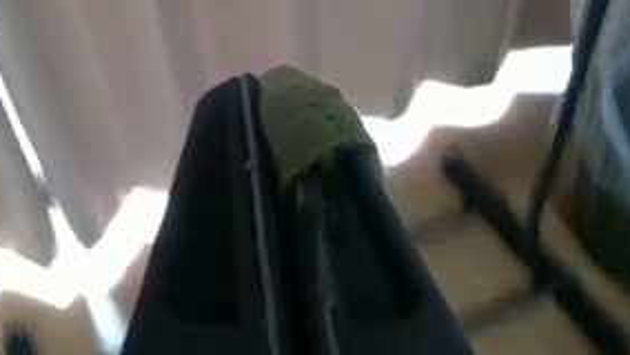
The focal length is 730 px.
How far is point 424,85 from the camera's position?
123.4 centimetres

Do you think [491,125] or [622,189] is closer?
[622,189]

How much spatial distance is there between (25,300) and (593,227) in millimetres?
835

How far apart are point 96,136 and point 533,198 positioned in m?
0.61

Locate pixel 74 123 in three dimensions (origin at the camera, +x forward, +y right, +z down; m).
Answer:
(0.937, -0.328, -0.074)

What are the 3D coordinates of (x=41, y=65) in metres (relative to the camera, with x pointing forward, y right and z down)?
(0.846, -0.340, -0.139)

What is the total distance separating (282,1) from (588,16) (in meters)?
0.36

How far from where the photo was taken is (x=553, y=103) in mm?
1313

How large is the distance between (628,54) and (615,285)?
17.13 inches

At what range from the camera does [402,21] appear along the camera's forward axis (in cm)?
108.9

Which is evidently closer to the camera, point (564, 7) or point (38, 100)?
point (38, 100)

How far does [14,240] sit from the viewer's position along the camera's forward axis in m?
1.01

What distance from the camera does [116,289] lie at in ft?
3.60

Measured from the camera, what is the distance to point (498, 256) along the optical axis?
112.4 cm

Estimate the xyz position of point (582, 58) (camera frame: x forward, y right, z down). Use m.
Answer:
(0.844, 0.291, -0.134)

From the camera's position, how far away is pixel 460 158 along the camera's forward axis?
123.4cm

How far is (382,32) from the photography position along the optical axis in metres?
1.09

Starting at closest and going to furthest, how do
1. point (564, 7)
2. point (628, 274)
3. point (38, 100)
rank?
point (38, 100), point (628, 274), point (564, 7)

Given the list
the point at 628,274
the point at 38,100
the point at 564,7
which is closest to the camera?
the point at 38,100

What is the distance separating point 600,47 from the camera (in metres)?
0.84

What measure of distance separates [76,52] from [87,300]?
403mm

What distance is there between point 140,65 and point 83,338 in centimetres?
42.1
